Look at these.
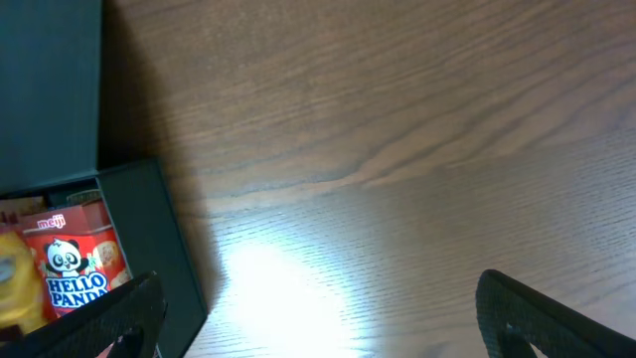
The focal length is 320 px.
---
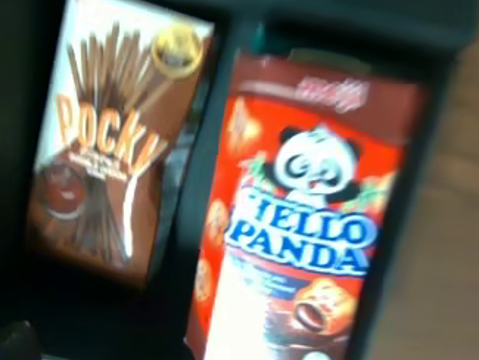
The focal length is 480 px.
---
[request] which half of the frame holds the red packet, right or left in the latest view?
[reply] Right.
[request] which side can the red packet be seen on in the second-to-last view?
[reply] Left.
